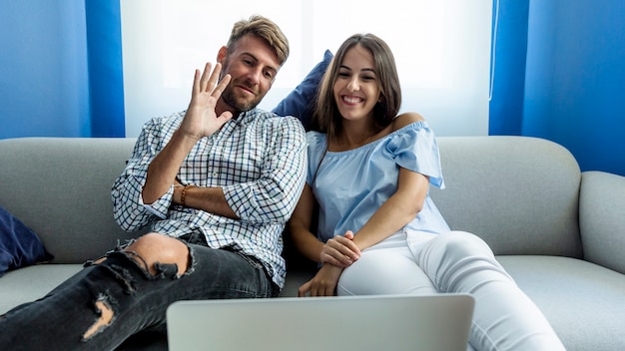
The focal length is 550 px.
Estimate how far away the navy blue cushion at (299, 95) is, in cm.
184.4
